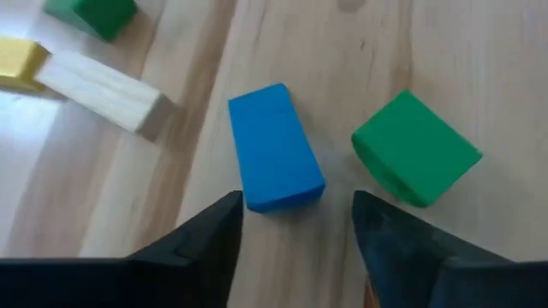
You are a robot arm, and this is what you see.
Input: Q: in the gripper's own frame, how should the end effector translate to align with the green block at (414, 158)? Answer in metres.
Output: 0.043 m right; 0.019 m up
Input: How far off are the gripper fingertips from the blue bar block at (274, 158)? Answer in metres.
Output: About 0.021 m
